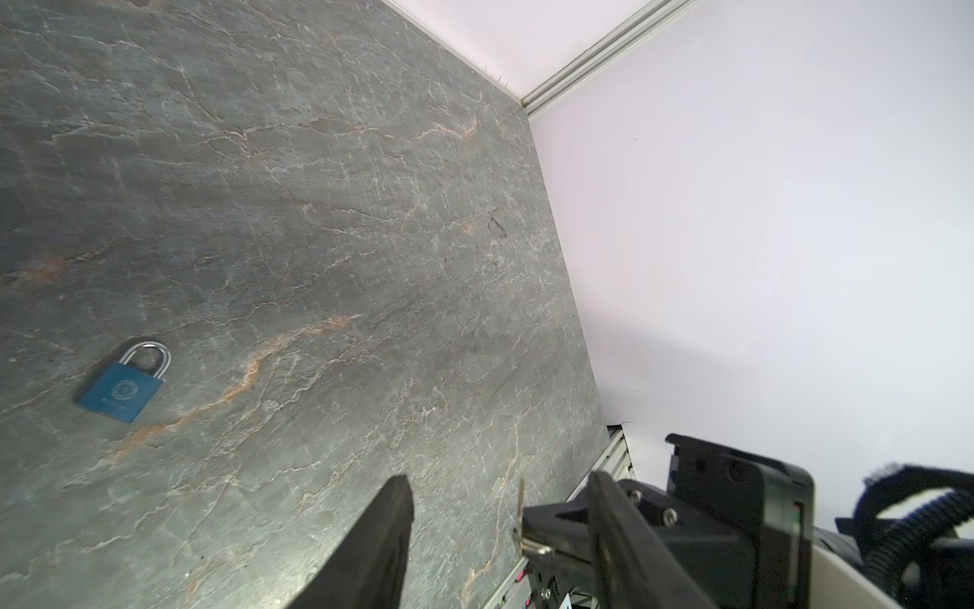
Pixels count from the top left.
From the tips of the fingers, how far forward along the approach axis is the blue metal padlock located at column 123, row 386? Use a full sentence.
The forward offset of the blue metal padlock located at column 123, row 386 from the gripper's fingertips along the approach axis is 92 millimeters.
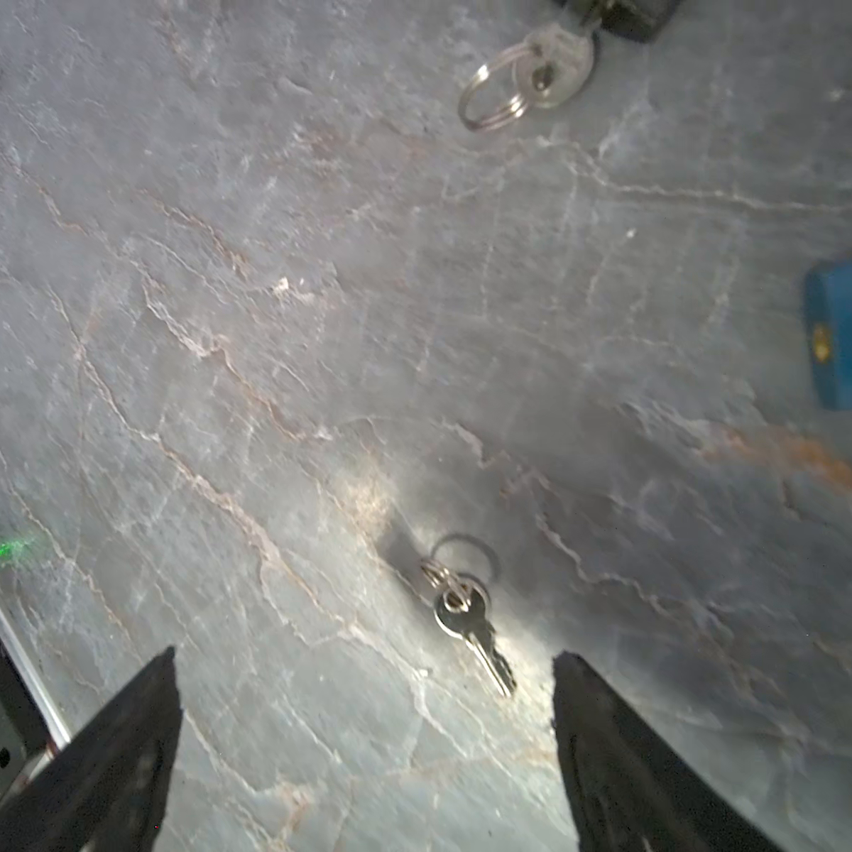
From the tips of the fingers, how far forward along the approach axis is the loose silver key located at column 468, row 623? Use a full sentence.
The forward offset of the loose silver key located at column 468, row 623 from the gripper's fingertips along the approach axis is 27 millimeters.
